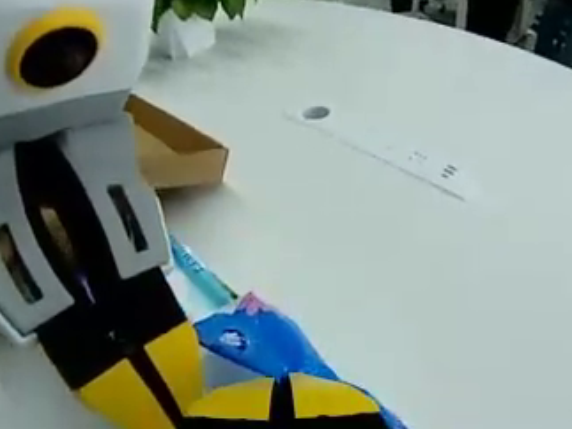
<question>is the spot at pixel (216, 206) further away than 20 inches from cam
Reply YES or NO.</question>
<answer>NO</answer>
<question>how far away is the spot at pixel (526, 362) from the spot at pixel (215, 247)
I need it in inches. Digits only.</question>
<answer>11.8</answer>
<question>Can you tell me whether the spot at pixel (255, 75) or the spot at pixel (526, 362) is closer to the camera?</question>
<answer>spot at pixel (526, 362)</answer>
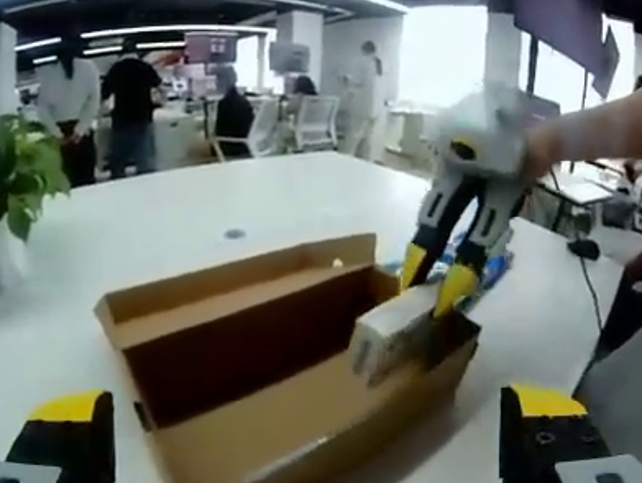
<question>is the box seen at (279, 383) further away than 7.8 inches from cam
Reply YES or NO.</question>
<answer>YES</answer>
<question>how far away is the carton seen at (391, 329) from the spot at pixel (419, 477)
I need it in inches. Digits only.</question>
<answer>5.7</answer>
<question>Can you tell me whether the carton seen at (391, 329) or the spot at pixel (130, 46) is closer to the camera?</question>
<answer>carton seen at (391, 329)</answer>
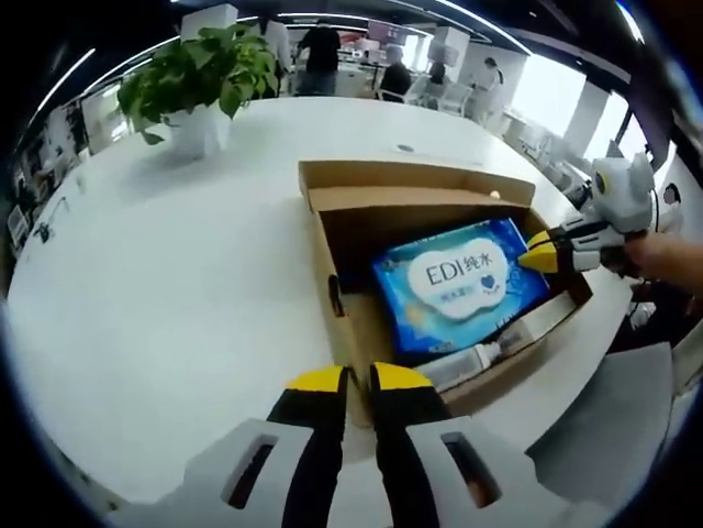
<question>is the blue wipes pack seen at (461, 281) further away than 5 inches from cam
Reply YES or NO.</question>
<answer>YES</answer>
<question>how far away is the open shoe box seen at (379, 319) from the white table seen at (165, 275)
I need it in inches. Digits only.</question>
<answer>10.3</answer>
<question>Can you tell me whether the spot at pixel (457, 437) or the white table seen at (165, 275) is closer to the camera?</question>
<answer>spot at pixel (457, 437)</answer>
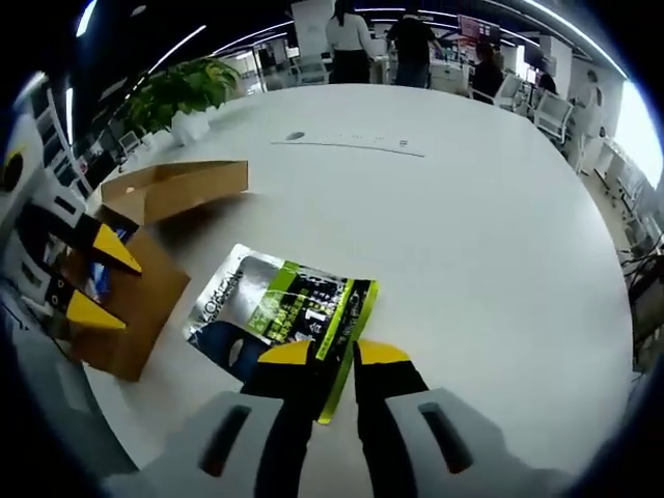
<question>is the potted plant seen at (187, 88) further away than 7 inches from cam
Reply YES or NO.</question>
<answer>YES</answer>
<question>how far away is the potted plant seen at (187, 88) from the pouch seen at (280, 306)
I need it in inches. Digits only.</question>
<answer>26.0</answer>
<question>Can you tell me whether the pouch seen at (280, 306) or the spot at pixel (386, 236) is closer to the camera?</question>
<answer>pouch seen at (280, 306)</answer>
